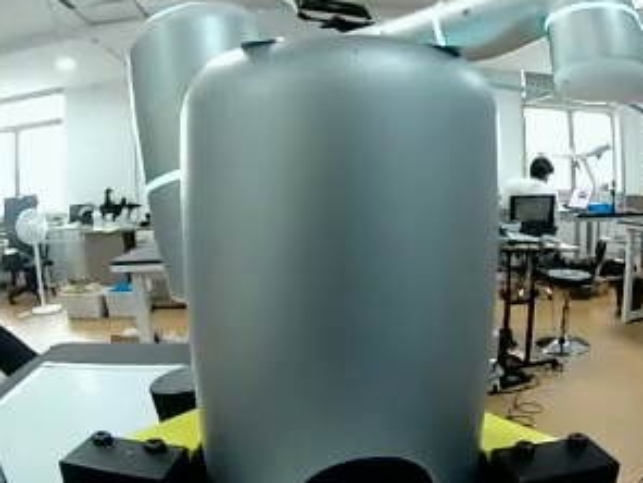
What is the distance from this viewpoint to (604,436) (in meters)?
1.52

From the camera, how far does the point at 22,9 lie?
279.1cm

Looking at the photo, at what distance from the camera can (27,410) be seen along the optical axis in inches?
19.19

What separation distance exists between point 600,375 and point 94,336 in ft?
11.13

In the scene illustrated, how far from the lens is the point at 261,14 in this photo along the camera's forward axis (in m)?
3.71

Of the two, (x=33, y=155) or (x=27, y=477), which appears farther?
(x=33, y=155)

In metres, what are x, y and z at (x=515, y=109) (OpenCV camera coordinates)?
(2.304, -1.580, 4.982)

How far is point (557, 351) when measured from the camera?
246.1cm

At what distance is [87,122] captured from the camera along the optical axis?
501.3 cm

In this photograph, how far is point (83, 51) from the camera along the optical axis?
3.87 m

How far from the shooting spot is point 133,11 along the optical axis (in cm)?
336.1

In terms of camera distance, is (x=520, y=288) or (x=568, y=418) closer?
(x=568, y=418)

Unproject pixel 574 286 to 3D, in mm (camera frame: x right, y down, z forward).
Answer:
(1541, 273, 2497)

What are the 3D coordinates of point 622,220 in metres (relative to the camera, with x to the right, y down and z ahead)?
(2.293, -0.162, 2.973)

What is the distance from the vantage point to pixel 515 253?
7.237 feet

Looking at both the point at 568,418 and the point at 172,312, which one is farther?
the point at 172,312

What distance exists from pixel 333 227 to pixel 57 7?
406.8cm

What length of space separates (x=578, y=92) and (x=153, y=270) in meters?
1.60

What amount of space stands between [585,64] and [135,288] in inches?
69.84

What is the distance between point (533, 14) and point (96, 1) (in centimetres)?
365.5

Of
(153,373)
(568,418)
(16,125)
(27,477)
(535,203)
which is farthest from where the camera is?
(16,125)

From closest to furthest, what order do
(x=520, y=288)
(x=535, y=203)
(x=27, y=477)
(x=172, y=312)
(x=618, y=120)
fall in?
1. (x=27, y=477)
2. (x=535, y=203)
3. (x=520, y=288)
4. (x=172, y=312)
5. (x=618, y=120)

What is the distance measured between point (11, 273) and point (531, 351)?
5.08 metres
